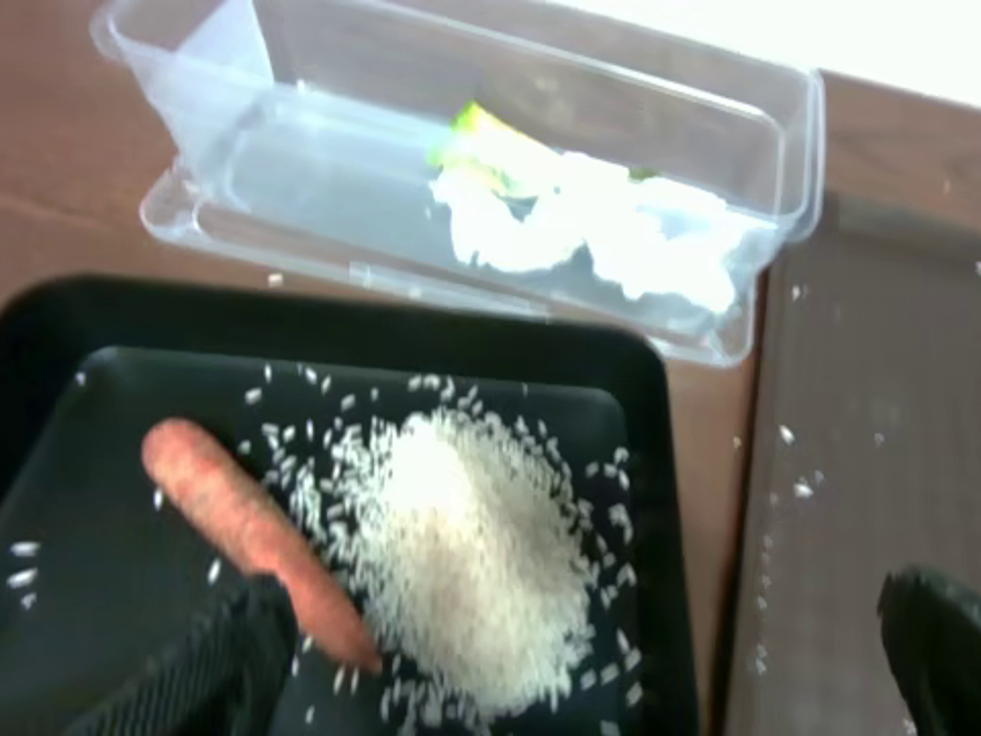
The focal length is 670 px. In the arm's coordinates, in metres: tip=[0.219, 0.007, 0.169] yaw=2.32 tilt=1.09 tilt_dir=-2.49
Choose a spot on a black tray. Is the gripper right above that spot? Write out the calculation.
Black tray: at (35, 477)
Spot straight below the gripper: below the image
Error right in the image ≈ -0.187 m
Error up in the image ≈ 0.088 m
Image right, in the arm's axes = (cos(yaw), sin(yaw)) = (cos(2.32), sin(2.32)) = (-0.681, 0.732)
Image up, in the arm's axes = (-sin(yaw), cos(yaw)) = (-0.732, -0.681)
Move = error right × image right + error up × image up = -0.187 × (-0.681, 0.732) + 0.088 × (-0.732, -0.681) = (0.063, -0.197) m
Target = tip + move = (0.219, 0.007) + (0.063, -0.197) = (0.282, -0.190) m
Distance to move = √(0.063² + (-0.197)²) = 0.207 m
Lined up (within 0.02 m)? 0.207 ≥ 0.02, so no
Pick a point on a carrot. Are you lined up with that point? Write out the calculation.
Carrot: at (221, 499)
Spot straight below the gripper: below the image
Error right in the image ≈ -0.105 m
Error up in the image ≈ 0.073 m
Image right, in the arm's axes = (cos(yaw), sin(yaw)) = (cos(2.32), sin(2.32)) = (-0.681, 0.732)
Image up, in the arm's axes = (-sin(yaw), cos(yaw)) = (-0.732, -0.681)
Move = error right × image right + error up × image up = -0.105 × (-0.681, 0.732) + 0.073 × (-0.732, -0.681) = (0.018, -0.127) m
Target = tip + move = (0.219, 0.007) + (0.018, -0.127) = (0.237, -0.120) m
Distance to move = √(0.018² + (-0.127)²) = 0.128 m
Lined up (within 0.02 m)? 0.128 ≥ 0.02, so no
